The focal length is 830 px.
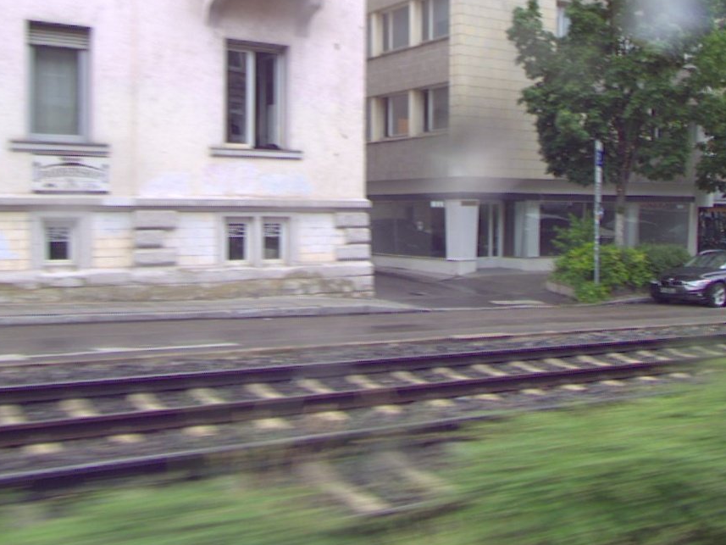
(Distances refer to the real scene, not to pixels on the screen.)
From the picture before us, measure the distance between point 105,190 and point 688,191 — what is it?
24555 millimetres

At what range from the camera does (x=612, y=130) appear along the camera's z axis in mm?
24205

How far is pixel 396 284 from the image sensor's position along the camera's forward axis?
74.6 feet

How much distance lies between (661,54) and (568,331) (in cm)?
1181

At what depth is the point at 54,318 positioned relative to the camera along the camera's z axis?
13835 mm

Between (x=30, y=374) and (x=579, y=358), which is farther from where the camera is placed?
(x=579, y=358)

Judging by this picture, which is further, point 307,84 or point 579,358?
point 307,84

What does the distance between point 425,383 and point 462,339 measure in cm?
309

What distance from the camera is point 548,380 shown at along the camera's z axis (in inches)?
369

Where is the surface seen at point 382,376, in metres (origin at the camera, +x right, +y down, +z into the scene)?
(0.20, 1.11, 9.39)

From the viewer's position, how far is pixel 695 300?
21.8 metres

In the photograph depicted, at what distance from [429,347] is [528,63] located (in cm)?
1493

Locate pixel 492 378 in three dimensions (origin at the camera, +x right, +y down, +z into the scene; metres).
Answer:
(1.38, 1.09, 9.15)

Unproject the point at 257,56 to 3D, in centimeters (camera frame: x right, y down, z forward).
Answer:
(-248, -483, 1908)

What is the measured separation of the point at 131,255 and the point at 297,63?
5670mm

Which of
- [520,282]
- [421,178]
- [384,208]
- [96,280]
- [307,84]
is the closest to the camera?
[96,280]

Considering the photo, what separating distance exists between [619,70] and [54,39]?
588 inches

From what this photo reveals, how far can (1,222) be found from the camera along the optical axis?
1538 cm

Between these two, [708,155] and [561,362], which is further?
[708,155]

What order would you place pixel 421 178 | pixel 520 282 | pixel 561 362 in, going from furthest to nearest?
1. pixel 421 178
2. pixel 520 282
3. pixel 561 362

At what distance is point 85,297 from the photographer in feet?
51.2

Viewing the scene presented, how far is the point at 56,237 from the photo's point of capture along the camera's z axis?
20.0 meters

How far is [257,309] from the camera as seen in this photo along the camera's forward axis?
16.3 metres
